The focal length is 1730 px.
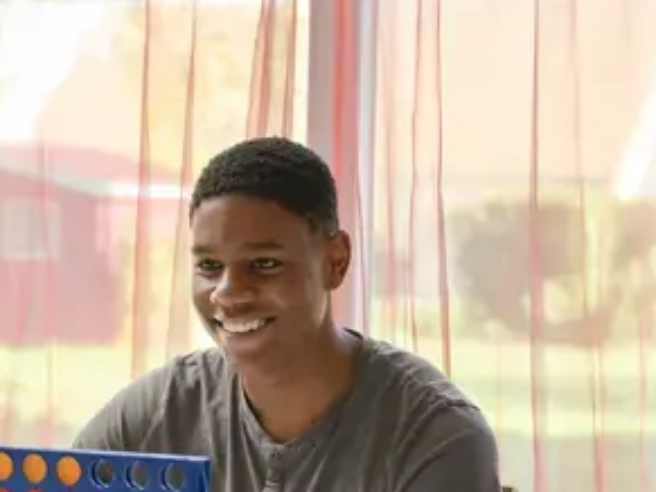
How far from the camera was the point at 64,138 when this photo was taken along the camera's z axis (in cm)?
299

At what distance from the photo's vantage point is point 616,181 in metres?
2.74

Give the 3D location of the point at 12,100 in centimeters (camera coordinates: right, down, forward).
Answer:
(-55, -25, 301)

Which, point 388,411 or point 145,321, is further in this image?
point 145,321

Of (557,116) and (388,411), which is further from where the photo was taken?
(557,116)

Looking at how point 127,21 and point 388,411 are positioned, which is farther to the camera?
point 127,21

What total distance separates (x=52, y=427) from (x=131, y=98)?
59 cm

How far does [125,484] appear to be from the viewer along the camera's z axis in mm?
1371

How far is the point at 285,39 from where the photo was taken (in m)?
2.85

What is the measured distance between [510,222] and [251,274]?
37.4 inches

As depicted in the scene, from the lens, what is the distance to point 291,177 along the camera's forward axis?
1.96 metres

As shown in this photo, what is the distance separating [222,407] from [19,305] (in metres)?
1.11

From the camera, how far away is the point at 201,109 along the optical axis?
2.90 metres

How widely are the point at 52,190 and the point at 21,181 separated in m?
0.06

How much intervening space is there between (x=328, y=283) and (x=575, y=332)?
87 cm

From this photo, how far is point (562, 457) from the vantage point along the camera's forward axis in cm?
277

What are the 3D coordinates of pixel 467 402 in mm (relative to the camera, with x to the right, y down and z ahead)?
(158, 177, 1957)

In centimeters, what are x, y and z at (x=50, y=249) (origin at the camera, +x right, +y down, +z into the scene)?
(-48, 1, 299)

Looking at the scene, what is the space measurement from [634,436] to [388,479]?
0.96 m

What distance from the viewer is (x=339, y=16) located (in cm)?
287

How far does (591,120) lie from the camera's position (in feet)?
9.03
